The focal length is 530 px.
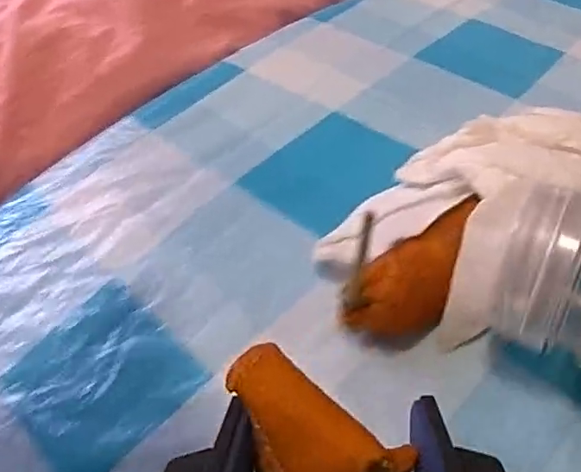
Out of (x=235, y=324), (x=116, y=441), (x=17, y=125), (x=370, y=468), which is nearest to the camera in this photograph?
(x=370, y=468)

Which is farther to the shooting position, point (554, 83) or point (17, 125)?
point (17, 125)

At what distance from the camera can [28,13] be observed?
0.886 feet

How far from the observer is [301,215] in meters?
0.178

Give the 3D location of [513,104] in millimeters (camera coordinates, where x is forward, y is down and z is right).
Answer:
(201, -56, 90)

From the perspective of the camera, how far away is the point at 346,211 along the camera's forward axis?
0.175m

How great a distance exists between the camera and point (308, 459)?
0.105 meters

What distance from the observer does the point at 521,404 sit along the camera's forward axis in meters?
0.121

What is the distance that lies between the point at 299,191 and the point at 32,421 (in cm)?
11.7

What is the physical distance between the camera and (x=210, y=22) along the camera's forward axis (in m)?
0.273

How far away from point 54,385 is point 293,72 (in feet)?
0.549

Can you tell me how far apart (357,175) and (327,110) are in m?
0.042

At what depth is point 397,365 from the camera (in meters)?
0.135

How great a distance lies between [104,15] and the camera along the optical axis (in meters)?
0.266

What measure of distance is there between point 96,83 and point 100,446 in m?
0.181

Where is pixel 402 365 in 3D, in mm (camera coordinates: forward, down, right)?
(135, 34, 29)

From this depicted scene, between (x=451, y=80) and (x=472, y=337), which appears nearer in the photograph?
(x=472, y=337)
